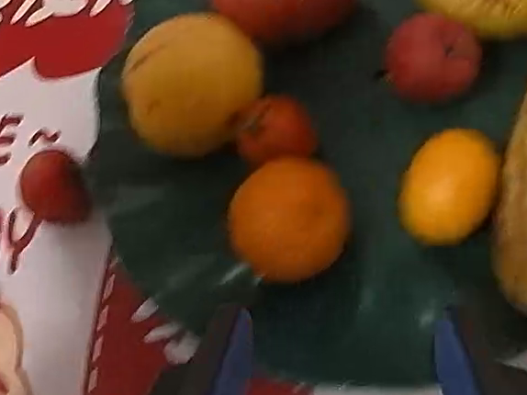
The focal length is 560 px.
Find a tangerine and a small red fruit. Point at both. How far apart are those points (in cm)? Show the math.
Tangerine: pixel (289, 220), depth ~ 17.1 cm
Small red fruit: pixel (433, 58), depth ~ 18.8 cm
Difference in the image plane ~ 7.2 cm
Depth difference = 18.8 - 17.1 = 1.7 cm
Total distance = sqrt(difference in the image plane**2 + depth difference**2) = sqrt(7.2**2 + 1.7**2) = 7.4 cm
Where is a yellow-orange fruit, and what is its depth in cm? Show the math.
Location: (195, 84)
Edges: (148, 147), (228, 21)
Apparent size = sqrt((228 - 148)**2 + (147 - 21)**2) = 149 px
Real size ~ 5.5 cm
Distance = focal length * real size / apparent size = 560 * 5.5 / 149 = 20.7 cm
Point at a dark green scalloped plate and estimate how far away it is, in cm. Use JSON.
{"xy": [369, 111], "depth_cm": 21.7}
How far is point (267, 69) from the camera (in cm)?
23.6
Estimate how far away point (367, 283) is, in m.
0.186
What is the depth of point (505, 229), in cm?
15.8
